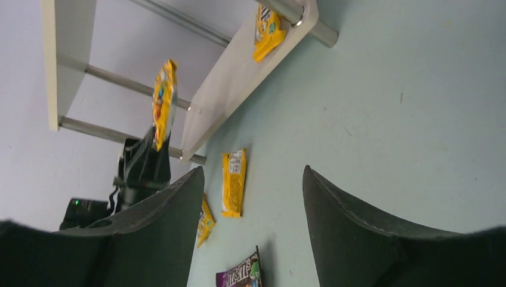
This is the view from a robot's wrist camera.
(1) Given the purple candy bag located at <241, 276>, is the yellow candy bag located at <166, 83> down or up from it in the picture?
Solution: Up.
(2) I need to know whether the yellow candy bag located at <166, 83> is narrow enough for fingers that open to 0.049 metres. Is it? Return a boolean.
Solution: True
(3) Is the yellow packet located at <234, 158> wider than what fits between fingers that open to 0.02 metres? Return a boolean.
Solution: True
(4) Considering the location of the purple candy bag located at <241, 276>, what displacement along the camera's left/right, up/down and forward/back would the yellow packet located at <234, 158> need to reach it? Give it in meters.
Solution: Right: 0.02 metres, then down: 0.16 metres, then back: 0.11 metres.
